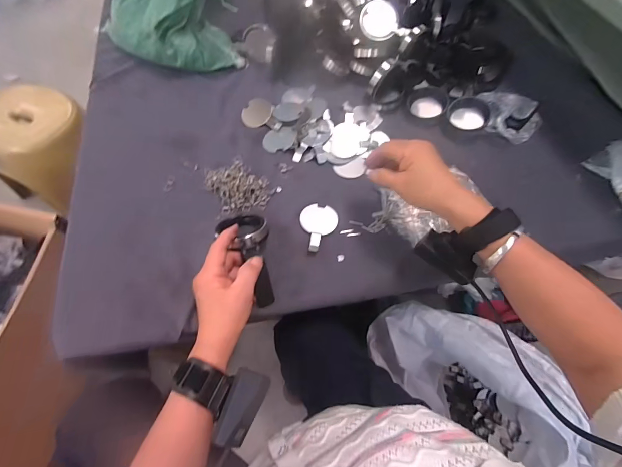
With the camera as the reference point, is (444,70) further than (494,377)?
Yes

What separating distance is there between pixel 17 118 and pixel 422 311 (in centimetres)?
113.0

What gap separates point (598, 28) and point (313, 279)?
0.71m

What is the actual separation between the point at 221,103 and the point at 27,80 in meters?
1.28

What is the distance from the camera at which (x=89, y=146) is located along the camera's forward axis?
0.49m

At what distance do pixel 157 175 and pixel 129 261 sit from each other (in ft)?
0.48

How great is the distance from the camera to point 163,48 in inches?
22.60

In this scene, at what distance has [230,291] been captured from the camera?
0.34 meters

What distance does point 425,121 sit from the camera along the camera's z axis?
571 millimetres

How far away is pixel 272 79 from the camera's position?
0.62 metres

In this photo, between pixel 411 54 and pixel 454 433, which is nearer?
pixel 454 433

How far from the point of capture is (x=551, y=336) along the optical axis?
0.32 metres

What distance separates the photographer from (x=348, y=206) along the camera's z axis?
0.49m

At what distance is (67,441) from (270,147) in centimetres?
48.6

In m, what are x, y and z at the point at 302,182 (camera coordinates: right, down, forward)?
(-0.013, -0.082, 0.505)

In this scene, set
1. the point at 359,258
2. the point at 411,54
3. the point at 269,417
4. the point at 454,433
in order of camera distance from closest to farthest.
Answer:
the point at 454,433, the point at 359,258, the point at 411,54, the point at 269,417

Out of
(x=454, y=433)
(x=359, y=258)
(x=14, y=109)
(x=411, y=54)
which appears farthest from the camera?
(x=14, y=109)

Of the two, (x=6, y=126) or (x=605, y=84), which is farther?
(x=6, y=126)

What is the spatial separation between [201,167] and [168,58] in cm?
24.5

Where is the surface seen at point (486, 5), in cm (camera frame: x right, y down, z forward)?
(41.7, -54.3, 75.5)

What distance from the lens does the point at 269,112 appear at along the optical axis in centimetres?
55.9

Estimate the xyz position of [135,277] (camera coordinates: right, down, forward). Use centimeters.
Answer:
(-22.9, 5.8, 41.3)

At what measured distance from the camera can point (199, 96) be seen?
602mm
